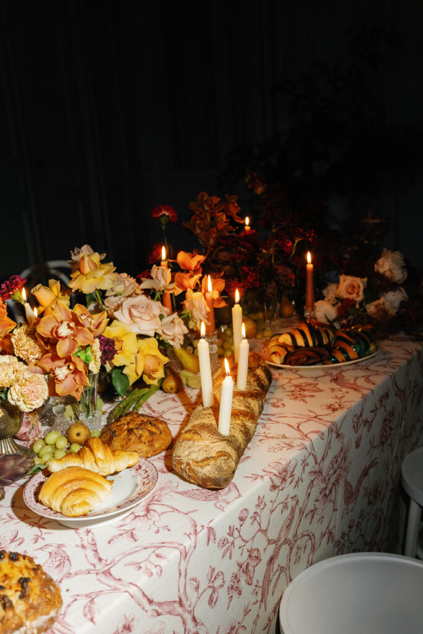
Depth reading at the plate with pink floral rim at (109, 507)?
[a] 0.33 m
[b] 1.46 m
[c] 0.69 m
[b] 1.46 m
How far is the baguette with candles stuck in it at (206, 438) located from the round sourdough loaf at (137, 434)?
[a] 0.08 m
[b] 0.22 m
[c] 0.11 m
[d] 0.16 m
[d] 0.16 m
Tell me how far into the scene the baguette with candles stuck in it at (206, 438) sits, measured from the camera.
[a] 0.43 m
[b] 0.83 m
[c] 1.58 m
[c] 1.58 m
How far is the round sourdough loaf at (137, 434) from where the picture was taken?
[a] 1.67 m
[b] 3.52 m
[a] 1.67 m
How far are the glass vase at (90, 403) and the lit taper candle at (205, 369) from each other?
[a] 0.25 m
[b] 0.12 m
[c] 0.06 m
[a] 0.25 m
